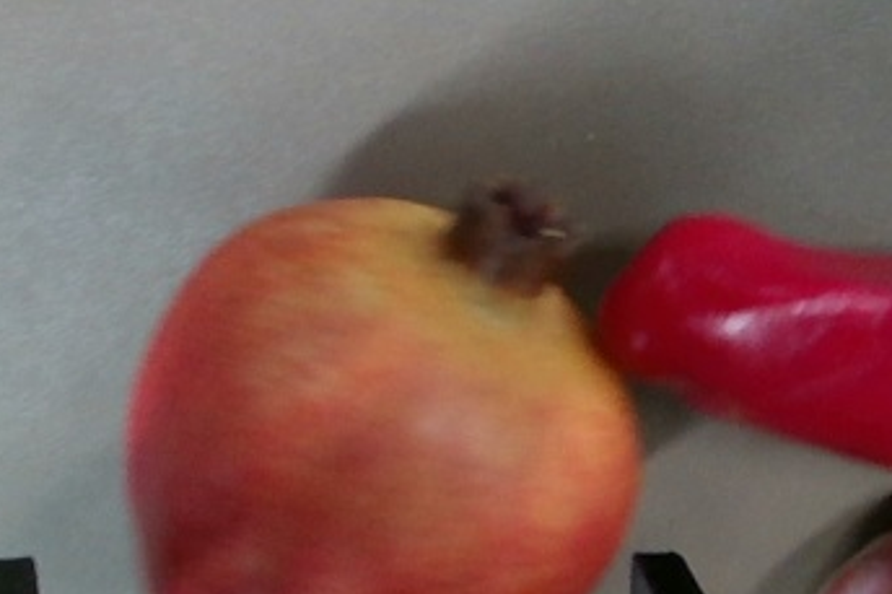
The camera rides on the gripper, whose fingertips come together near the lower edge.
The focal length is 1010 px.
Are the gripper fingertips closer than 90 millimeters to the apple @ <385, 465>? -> Yes
